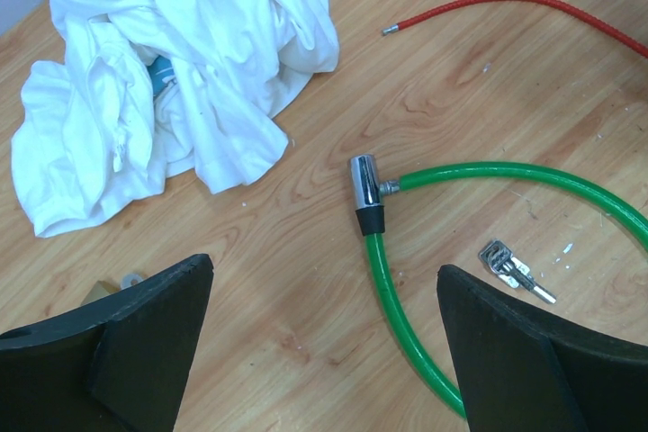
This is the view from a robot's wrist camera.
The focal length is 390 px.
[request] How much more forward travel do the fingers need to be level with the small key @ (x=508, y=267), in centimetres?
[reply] 6.9 cm
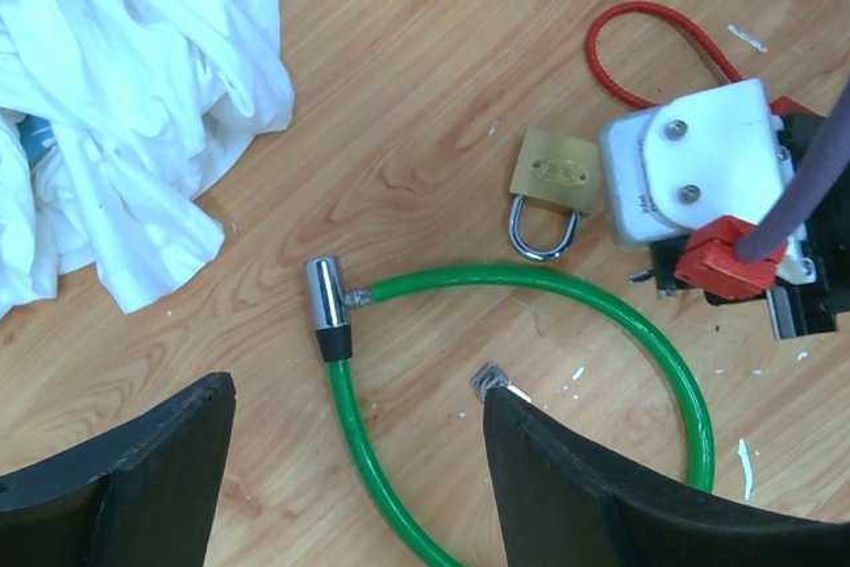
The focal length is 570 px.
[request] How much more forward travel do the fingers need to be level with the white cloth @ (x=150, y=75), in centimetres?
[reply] 18.0 cm
